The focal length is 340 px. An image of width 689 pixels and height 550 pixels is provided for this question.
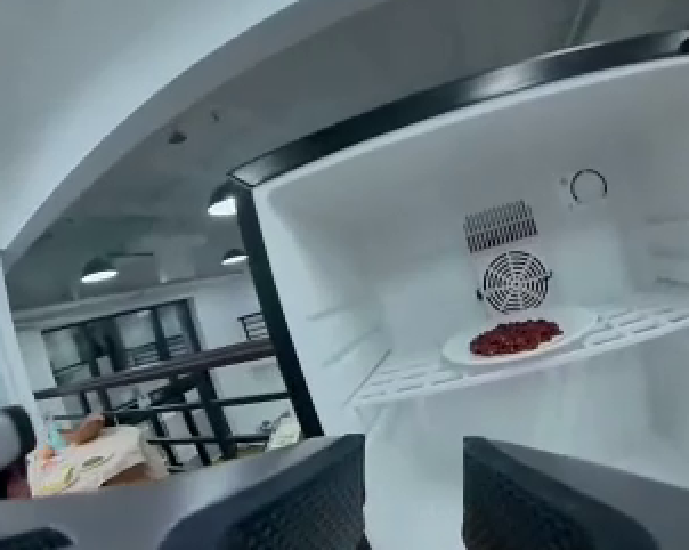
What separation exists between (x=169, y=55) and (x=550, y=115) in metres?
1.74

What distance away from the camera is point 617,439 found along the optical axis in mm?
347

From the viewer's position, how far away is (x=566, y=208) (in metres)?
0.36

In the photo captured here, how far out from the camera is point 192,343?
6.73 metres

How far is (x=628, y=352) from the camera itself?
0.35 metres

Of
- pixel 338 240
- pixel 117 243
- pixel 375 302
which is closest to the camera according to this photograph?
pixel 338 240

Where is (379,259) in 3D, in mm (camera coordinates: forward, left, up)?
(446, -45, 21)

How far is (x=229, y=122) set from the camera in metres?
3.50

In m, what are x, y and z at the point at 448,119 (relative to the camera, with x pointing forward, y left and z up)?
(0.211, -0.067, 0.104)

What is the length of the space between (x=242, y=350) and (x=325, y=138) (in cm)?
129.2

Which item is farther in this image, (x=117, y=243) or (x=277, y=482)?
(x=117, y=243)

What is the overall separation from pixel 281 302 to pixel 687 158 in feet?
1.21

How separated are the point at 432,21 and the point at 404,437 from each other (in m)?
3.23

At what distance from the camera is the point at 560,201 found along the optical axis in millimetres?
363

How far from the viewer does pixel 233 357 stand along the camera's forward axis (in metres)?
1.42

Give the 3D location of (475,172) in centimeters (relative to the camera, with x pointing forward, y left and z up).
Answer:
(36.3, -14.6, 11.8)

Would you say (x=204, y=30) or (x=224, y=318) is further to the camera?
(x=224, y=318)

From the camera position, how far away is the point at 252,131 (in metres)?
3.76

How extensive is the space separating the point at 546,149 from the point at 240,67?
152.7 centimetres

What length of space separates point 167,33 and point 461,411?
1897 mm

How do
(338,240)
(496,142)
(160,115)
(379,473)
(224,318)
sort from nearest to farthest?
1. (496,142)
2. (379,473)
3. (338,240)
4. (160,115)
5. (224,318)

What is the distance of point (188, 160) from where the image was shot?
13.188 feet
